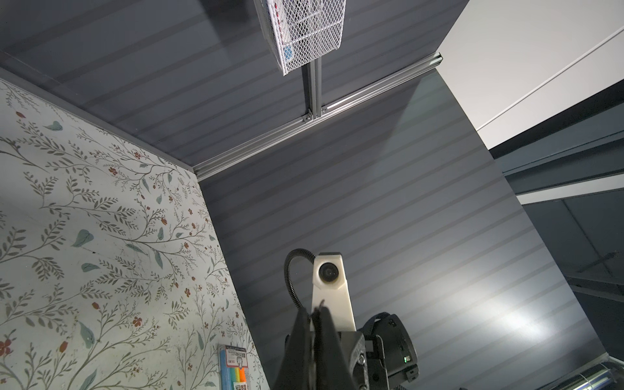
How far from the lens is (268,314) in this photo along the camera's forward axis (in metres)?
0.69

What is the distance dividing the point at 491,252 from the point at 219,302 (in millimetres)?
810

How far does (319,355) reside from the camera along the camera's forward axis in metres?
0.07

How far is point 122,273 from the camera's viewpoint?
33.2 centimetres

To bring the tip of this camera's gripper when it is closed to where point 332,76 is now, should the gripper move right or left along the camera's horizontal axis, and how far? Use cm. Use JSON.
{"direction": "right", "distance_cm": 6.0}

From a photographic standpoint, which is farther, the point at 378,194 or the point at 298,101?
the point at 378,194

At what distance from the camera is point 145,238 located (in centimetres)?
40.3

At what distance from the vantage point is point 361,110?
2.567 ft

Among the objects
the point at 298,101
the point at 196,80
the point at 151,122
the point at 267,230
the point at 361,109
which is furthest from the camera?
the point at 361,109

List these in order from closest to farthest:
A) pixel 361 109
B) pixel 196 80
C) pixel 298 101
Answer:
pixel 196 80
pixel 298 101
pixel 361 109

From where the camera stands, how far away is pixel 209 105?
0.54 m

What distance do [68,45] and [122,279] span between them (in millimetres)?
330

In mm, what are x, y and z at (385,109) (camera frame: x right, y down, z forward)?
(263, -288, 780)

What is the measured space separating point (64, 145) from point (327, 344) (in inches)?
18.43

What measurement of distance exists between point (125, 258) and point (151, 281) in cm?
5.7

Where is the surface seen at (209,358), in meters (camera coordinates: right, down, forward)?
(-0.204, 0.302, 0.433)

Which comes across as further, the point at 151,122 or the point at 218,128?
the point at 218,128

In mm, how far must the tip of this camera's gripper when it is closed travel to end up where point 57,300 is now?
328

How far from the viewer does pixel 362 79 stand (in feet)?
2.35

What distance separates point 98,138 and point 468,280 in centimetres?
97.5

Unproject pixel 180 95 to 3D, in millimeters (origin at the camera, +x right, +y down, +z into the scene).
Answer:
(-287, -203, 476)

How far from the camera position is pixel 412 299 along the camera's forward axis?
67.8 cm

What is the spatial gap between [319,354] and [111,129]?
0.59m

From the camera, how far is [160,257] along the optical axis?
41.7cm

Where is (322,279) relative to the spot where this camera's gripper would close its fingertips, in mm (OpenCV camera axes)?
(13, 35, 145)

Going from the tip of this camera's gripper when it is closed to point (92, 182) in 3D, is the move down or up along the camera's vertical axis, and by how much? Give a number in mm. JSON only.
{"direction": "up", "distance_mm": 70}

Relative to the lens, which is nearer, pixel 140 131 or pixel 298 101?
pixel 140 131
